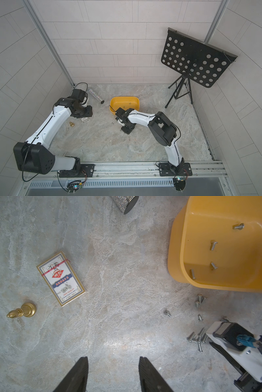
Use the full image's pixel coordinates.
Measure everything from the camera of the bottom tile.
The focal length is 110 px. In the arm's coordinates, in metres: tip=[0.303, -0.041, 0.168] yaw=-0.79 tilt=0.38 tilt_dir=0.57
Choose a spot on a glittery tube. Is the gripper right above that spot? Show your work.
Glittery tube: at (125, 202)
Going straight down, the gripper lands at: (109, 314)
Error right in the picture: about 0.028 m
Error up in the picture: about 0.197 m
Picture right, in the arm's axes = (cos(yaw), sin(yaw)) = (cos(-0.79), sin(-0.79)) = (0.704, -0.710)
Picture up, in the arm's axes = (-sin(yaw), cos(yaw)) = (0.710, 0.704)
Move = error right * picture right + error up * picture up = 0.028 * (0.704, -0.710) + 0.197 * (0.710, 0.704) = (0.160, 0.119) m
Goal = tip + move = (0.303, -0.041) + (0.160, 0.119) = (0.463, 0.078) m
Length of the move = sqrt(0.160^2 + 0.119^2) = 0.199 m
Lined up (within 0.02 m)? 0.199 >= 0.02, so no
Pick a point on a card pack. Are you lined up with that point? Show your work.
Card pack: at (60, 278)
Going straight down, the gripper lands at: (109, 314)
Error right in the picture: about -0.095 m
Error up in the picture: about 0.073 m
Picture right, in the arm's axes = (cos(yaw), sin(yaw)) = (cos(-0.79), sin(-0.79)) = (0.704, -0.710)
Picture up, in the arm's axes = (-sin(yaw), cos(yaw)) = (0.710, 0.704)
Move = error right * picture right + error up * picture up = -0.095 * (0.704, -0.710) + 0.073 * (0.710, 0.704) = (-0.015, 0.119) m
Goal = tip + move = (0.303, -0.041) + (-0.015, 0.119) = (0.288, 0.078) m
Length of the move = sqrt((-0.015)^2 + 0.119^2) = 0.120 m
Lined up (within 0.02 m)? 0.120 >= 0.02, so no
